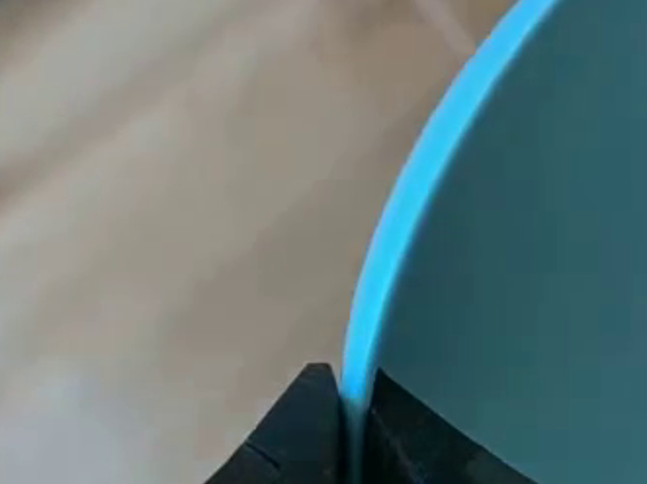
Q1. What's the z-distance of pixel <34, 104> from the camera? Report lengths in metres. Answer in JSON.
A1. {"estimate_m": 0.314}

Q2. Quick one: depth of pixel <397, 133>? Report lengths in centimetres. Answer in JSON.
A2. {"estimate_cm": 33.2}

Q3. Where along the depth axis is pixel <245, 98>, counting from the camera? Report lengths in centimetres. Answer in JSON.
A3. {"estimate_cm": 32.6}

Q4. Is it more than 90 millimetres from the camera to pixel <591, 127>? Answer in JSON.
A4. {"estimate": true}

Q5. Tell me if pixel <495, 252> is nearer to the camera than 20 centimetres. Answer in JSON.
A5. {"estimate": true}

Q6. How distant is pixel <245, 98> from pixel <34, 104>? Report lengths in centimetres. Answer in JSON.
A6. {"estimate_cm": 10.6}

